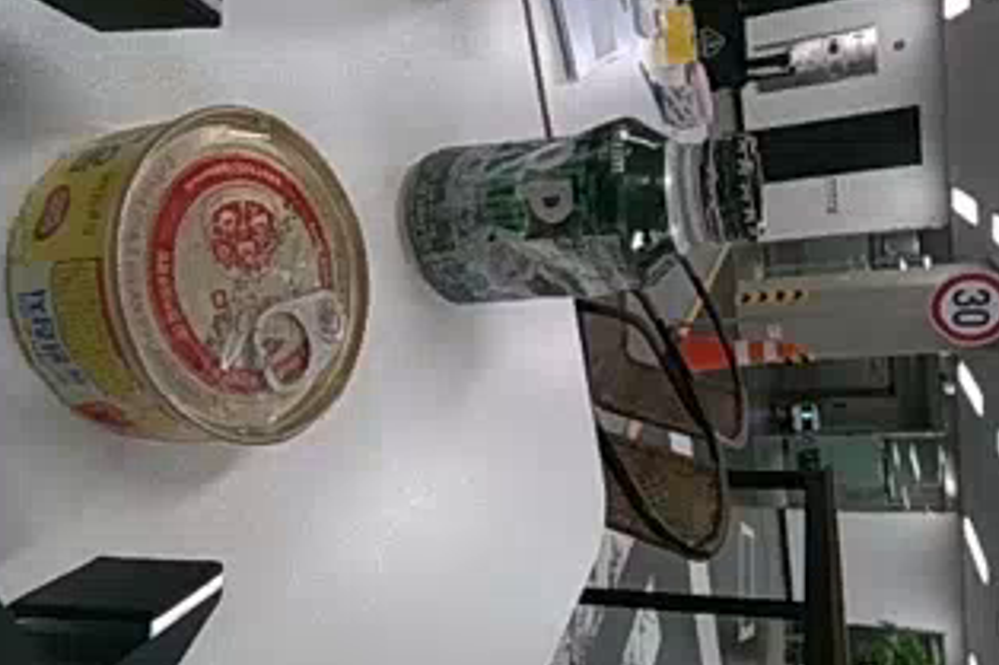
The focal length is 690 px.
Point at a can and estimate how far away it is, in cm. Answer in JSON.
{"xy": [189, 291], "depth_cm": 14.0}
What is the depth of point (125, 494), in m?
0.153
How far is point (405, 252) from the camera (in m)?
0.266
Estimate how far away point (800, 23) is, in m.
7.627
